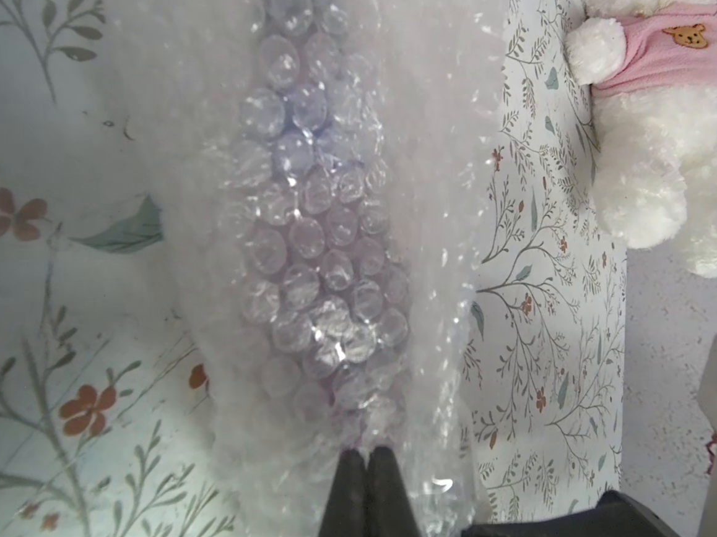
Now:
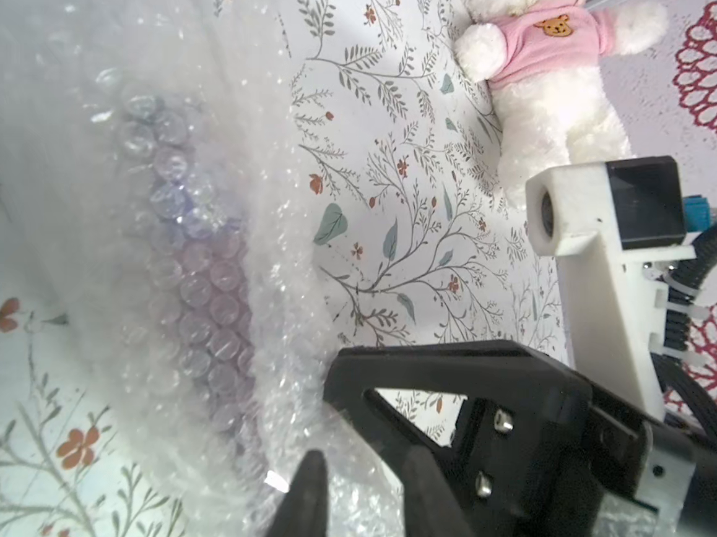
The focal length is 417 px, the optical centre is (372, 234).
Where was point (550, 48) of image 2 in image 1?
[678, 59]
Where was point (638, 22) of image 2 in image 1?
out of view
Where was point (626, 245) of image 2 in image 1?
moved
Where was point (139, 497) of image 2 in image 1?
[150, 487]
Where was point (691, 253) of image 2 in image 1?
moved
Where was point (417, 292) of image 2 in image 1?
[489, 305]
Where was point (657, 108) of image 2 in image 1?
out of view
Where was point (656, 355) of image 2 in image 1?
moved
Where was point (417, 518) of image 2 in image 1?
on the gripper
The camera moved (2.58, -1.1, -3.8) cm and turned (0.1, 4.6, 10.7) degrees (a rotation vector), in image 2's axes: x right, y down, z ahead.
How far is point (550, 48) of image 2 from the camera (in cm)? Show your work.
Same point in image 1: (678, 59)
Lens distortion: small, but non-square pixels can throw off triangulation
Estimated depth ≈ 42.6 cm
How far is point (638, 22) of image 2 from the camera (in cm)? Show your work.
Same point in image 1: out of view, so can't triangulate
Estimated depth ≈ 43.2 cm
